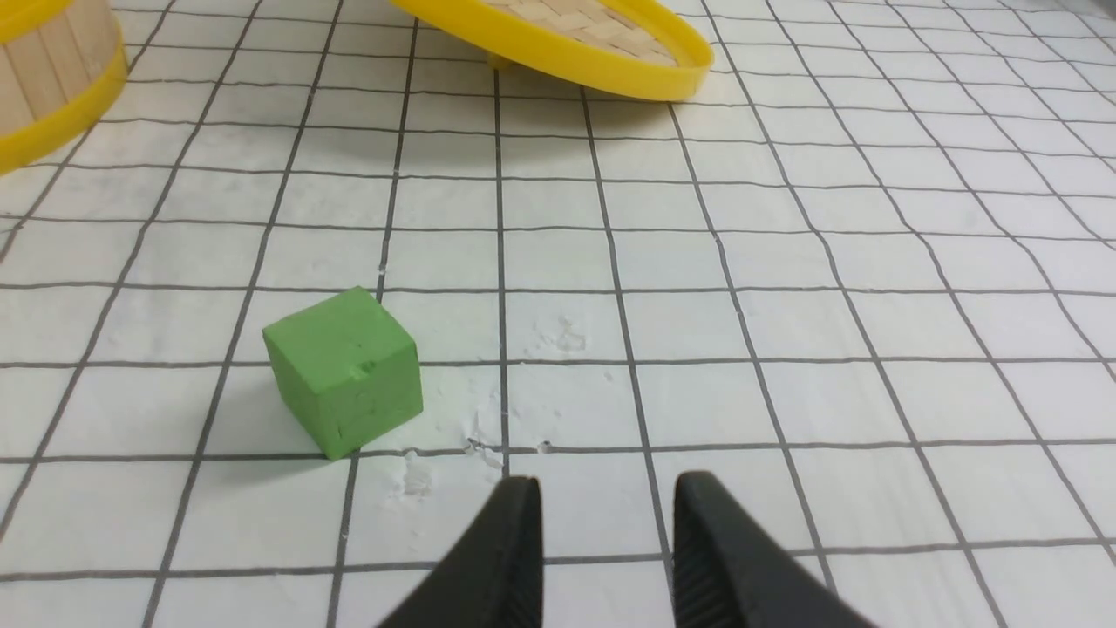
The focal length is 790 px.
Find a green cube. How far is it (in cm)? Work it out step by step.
Pixel: (343, 354)
Edges: (317, 304), (379, 435)
Apparent span = √((379 - 317)² + (435 - 304)²) = 145 px
True span ≈ 4.6 cm
Distance from the camera = focal length · true span / apparent span = 790 · 4.6 / 145 = 25.1 cm
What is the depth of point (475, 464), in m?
0.255
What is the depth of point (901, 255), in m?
0.355
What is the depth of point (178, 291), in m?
0.300
